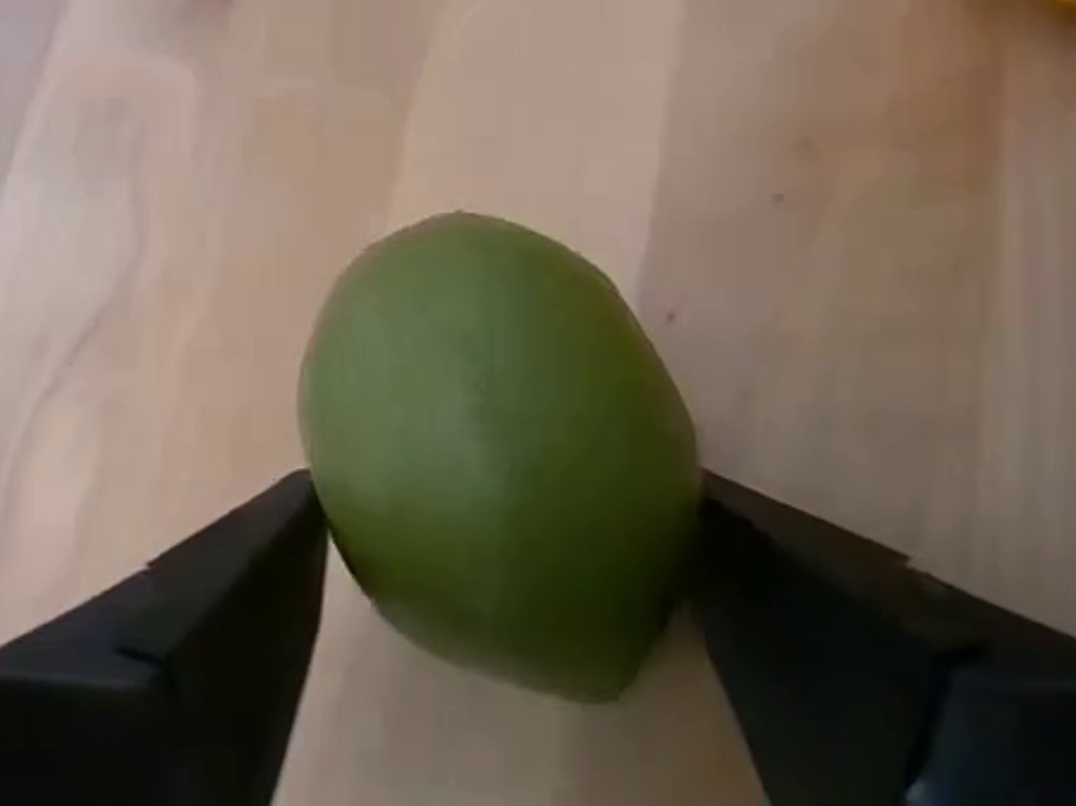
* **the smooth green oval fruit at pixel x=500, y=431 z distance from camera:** 7.6 cm
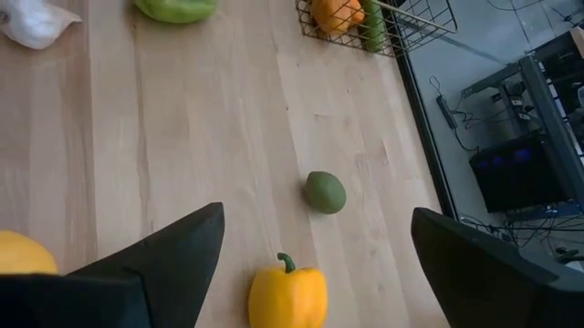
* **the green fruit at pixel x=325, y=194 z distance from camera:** 37.0 cm
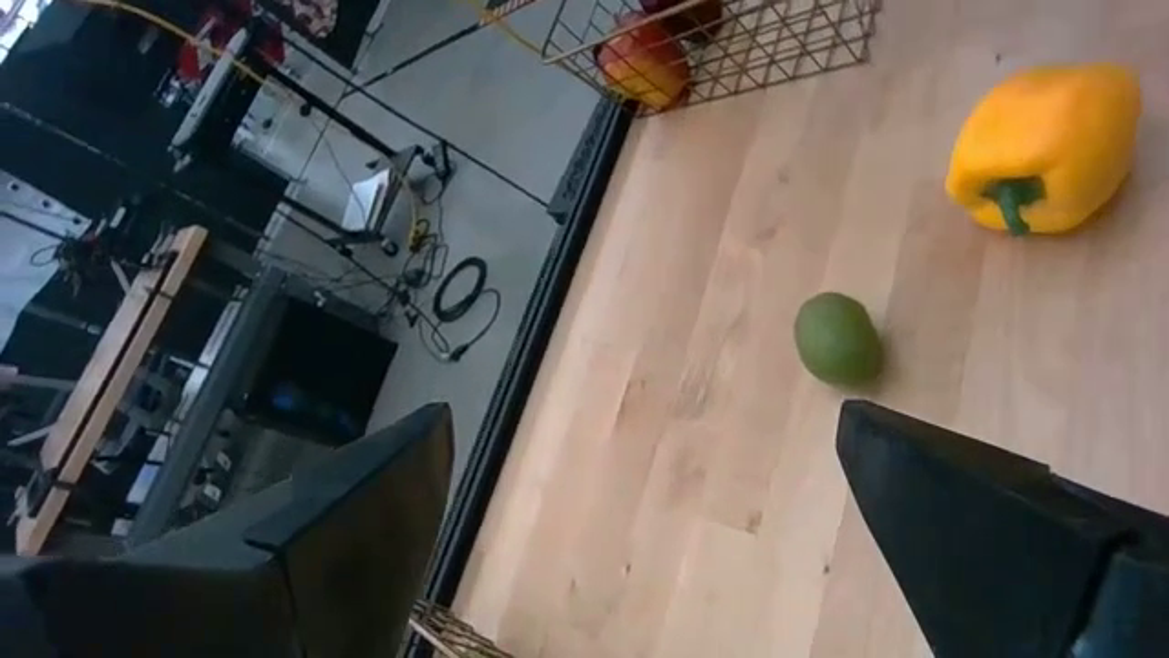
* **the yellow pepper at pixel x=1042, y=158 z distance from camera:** 28.4 cm
